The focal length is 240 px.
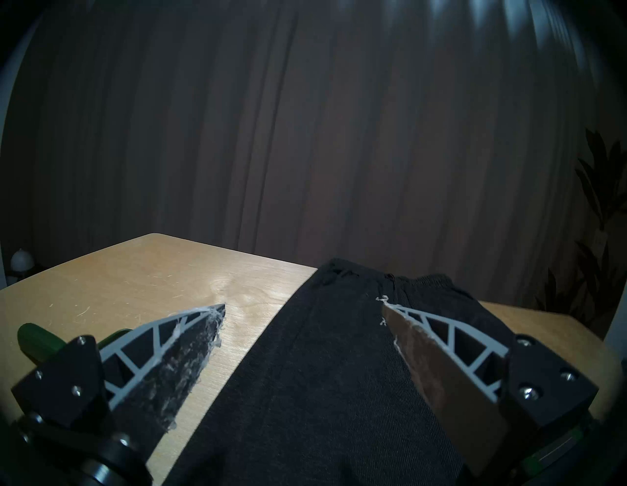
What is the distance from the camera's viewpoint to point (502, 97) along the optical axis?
0.94m

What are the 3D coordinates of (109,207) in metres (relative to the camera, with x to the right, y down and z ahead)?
(-1.141, -0.194, 1.210)

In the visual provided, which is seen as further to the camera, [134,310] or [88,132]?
[88,132]

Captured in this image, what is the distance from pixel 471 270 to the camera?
1.14m

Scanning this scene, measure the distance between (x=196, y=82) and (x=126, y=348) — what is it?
1.36 meters

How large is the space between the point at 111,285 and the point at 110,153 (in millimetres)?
1285

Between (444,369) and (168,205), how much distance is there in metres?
1.38

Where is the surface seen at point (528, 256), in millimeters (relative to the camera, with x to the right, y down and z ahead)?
(1140, 78, 1077)

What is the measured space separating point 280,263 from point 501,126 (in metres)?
1.22

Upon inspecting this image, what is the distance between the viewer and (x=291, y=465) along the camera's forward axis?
141mm

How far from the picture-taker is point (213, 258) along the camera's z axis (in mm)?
493

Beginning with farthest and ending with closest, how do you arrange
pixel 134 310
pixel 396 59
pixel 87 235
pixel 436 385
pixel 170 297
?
pixel 87 235
pixel 396 59
pixel 170 297
pixel 134 310
pixel 436 385

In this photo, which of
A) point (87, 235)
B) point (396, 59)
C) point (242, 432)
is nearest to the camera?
point (242, 432)

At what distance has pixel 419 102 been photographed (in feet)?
3.35

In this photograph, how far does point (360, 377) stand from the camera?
238 millimetres

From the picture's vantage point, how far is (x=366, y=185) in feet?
3.69

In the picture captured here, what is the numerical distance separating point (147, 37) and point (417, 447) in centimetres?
179.0

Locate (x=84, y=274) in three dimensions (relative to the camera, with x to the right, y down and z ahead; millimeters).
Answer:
(-356, 51, 319)

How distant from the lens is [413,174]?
1.09m

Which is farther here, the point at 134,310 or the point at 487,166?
the point at 487,166

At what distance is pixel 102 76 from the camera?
1.05 meters

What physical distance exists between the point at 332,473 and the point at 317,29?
141.6 cm
